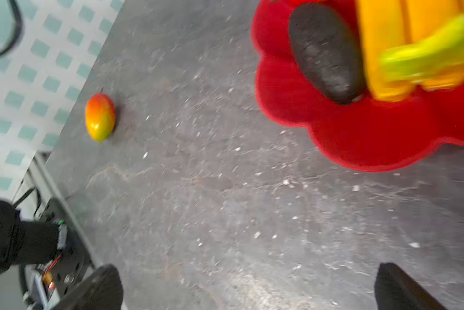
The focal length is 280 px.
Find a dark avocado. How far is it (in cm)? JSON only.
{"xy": [324, 45], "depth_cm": 22.8}
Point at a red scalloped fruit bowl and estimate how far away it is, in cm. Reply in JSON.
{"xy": [371, 136], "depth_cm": 20.7}
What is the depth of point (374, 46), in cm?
21.9
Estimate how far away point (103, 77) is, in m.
0.585
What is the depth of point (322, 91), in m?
0.240
